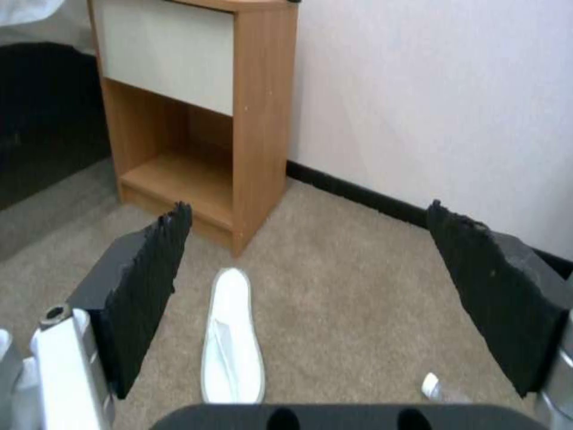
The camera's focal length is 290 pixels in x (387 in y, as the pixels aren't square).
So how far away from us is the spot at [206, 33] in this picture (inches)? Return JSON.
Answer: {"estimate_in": 21.4}
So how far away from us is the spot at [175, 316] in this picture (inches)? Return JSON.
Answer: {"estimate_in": 23.4}
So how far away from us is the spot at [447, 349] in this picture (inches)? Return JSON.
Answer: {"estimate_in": 24.0}
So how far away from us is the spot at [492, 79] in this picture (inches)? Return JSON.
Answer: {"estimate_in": 28.5}
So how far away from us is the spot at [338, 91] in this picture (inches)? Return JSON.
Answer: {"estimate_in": 34.7}
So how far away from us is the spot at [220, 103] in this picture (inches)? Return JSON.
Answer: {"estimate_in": 23.4}
